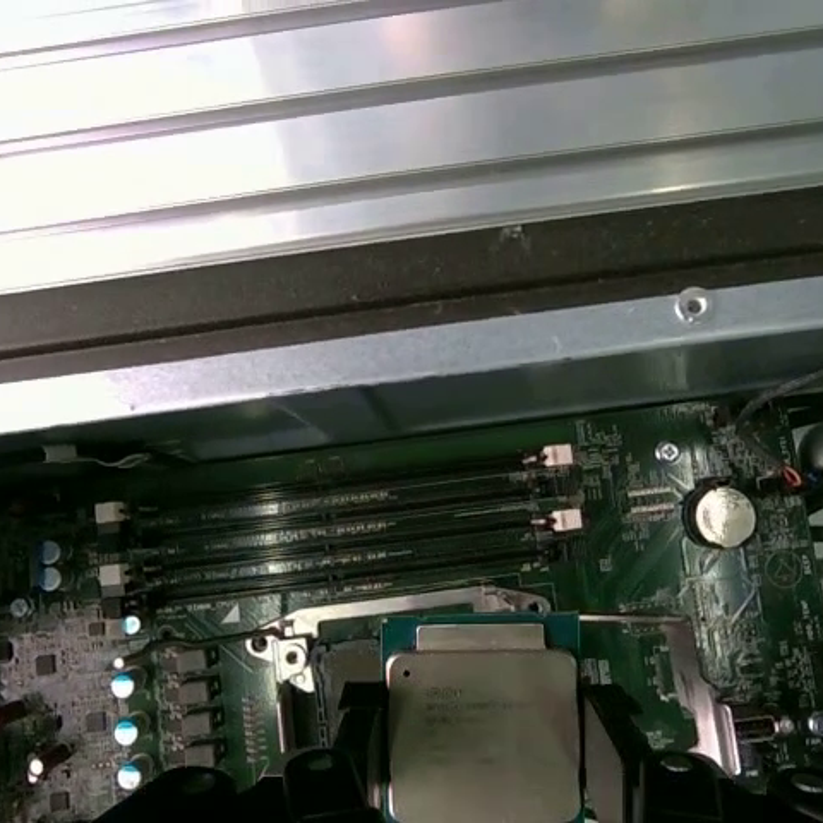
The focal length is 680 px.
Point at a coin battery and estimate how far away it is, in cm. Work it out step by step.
Location: (720, 515)
Opposite edges: (684, 517), (756, 517)
Apparent size = 756 − 684 = 72 px
Real size ≈ 2.3 cm
Distance from the camera = focal length × real size ÷ apparent size = 680 × 2.3 ÷ 72 = 21.7 cm
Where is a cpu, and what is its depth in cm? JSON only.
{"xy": [482, 729], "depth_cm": 14.6}
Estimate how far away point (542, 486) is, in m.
0.228
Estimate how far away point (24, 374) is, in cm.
8.9
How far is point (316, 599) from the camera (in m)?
0.230
